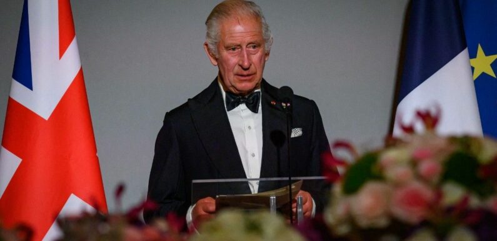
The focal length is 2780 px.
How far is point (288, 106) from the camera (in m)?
7.32
